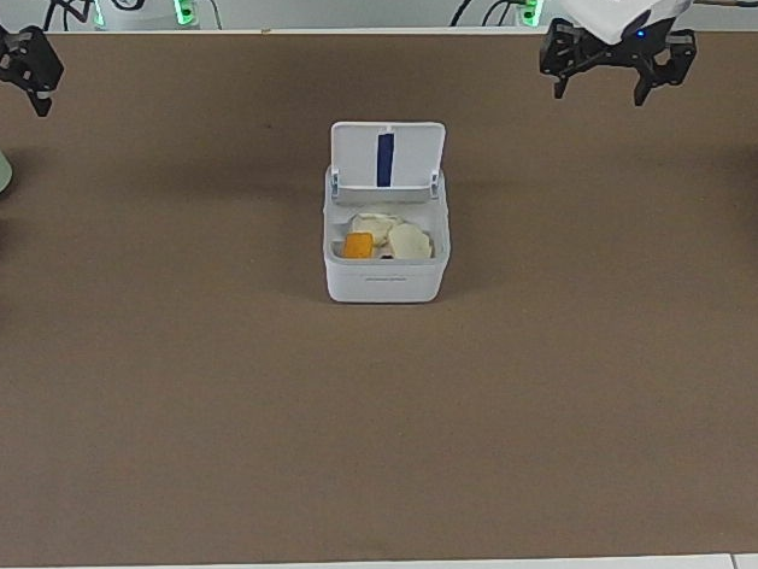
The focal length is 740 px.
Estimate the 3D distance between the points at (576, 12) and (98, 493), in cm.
70.6
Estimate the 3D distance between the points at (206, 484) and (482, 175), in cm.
55.2
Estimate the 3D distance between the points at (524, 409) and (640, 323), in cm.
19.6
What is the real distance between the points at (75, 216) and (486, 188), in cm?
57.8
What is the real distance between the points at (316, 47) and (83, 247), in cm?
48.6
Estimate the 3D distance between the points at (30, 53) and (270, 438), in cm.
49.3
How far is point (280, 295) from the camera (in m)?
0.960
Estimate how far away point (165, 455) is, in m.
0.840
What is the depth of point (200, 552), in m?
0.783
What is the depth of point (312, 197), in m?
1.049
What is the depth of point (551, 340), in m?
0.931
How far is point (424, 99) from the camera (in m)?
1.166
